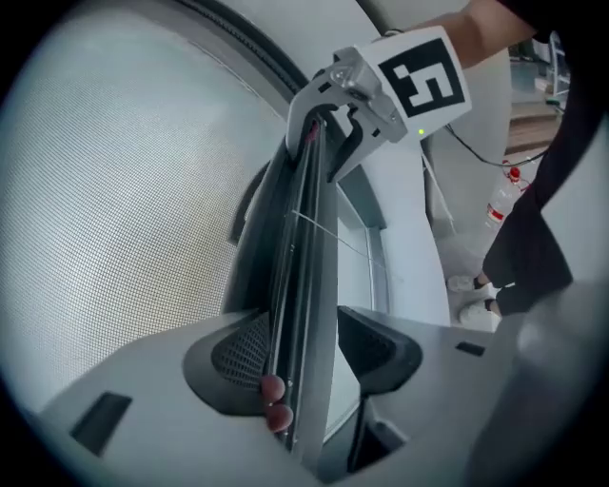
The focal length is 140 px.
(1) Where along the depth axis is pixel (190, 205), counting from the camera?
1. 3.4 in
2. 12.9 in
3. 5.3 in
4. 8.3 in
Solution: 3. 5.3 in
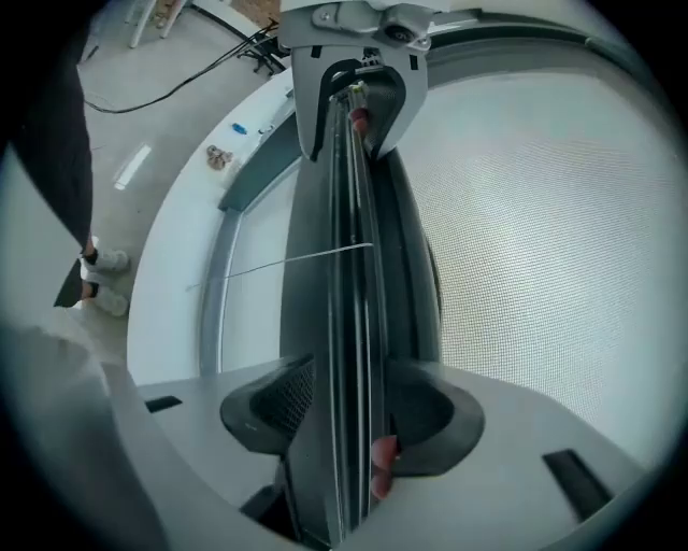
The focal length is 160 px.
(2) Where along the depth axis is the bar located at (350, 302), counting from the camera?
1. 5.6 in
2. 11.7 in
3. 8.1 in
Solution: 1. 5.6 in
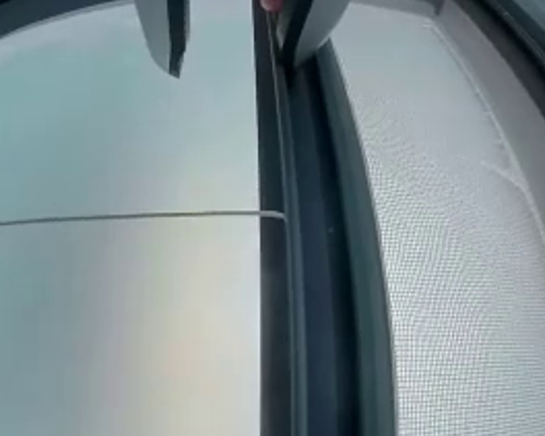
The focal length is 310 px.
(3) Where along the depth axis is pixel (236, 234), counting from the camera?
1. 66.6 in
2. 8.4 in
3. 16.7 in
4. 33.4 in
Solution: 2. 8.4 in
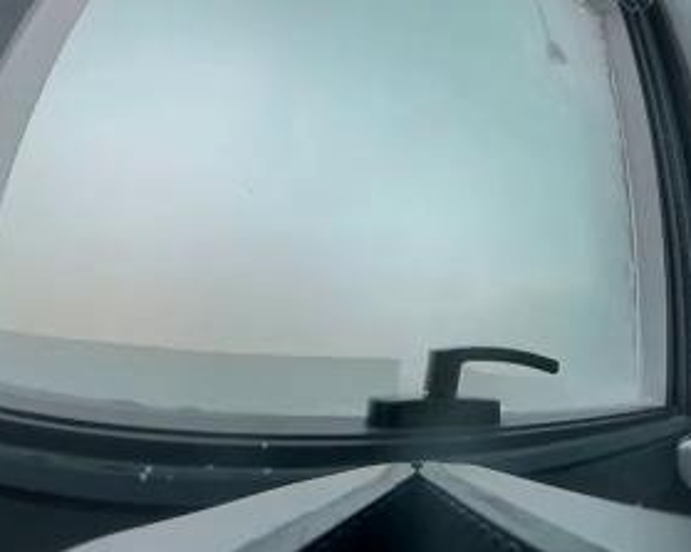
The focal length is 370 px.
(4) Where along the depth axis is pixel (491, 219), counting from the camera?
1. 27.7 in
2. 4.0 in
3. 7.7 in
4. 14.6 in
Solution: 4. 14.6 in
